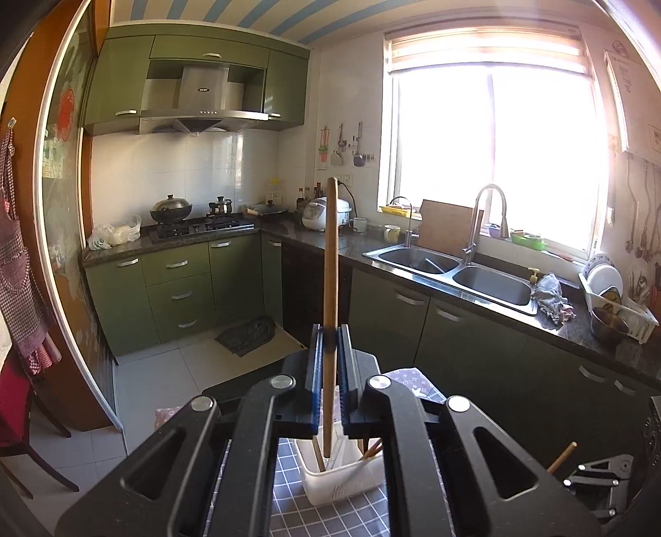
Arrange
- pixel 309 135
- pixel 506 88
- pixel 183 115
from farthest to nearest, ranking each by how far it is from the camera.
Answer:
pixel 309 135 → pixel 183 115 → pixel 506 88

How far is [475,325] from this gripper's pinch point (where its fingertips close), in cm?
80.3

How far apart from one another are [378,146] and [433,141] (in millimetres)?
375

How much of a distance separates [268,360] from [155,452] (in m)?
1.67

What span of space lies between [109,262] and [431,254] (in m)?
1.82

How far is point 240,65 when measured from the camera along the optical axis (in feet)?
4.37

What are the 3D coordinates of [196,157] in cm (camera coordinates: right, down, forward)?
(-106.8, -91.7, 170.9)

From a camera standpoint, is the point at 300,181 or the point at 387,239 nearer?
the point at 387,239

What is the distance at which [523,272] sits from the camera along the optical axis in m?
0.98

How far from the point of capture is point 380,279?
3.394ft

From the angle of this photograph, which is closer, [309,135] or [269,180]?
[309,135]

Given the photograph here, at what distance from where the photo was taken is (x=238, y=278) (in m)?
1.74

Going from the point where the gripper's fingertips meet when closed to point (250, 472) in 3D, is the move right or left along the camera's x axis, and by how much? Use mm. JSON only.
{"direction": "left", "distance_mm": 17}

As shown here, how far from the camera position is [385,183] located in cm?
160.9

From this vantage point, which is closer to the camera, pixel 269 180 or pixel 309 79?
pixel 309 79

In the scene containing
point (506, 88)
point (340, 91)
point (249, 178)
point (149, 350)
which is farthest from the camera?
point (249, 178)

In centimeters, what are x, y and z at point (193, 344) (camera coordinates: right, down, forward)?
(-98.9, 54.3, 162.7)

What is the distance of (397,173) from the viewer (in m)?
1.58

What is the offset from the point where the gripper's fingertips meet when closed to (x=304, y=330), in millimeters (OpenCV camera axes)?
(-152, 348, 1476)

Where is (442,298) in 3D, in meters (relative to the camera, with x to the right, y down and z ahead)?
(0.402, 0.096, 0.830)

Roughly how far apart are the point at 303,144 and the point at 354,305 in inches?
58.38

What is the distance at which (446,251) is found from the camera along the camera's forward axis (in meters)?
1.26

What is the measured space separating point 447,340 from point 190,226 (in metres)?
1.73

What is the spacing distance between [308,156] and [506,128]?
4.934 feet

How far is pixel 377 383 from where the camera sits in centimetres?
7.9

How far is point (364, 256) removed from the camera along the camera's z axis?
116.8cm

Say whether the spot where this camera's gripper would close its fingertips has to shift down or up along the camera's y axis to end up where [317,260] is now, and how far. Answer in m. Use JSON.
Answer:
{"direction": "up", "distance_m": 0.086}
